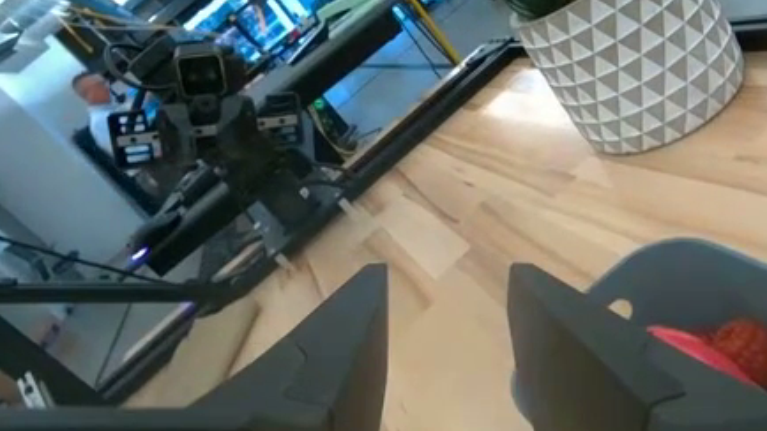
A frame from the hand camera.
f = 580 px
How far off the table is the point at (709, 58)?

3.8 centimeters.

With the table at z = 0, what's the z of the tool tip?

17.4 centimeters.

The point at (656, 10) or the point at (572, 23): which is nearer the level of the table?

The point at (656, 10).

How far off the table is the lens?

23.1 centimeters.

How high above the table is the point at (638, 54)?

7.2 centimeters.

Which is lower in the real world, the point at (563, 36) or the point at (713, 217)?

The point at (713, 217).

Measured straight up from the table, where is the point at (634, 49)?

7.6 centimeters.

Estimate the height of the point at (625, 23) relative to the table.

9.5 centimeters.

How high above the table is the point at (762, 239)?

0.0 centimeters.

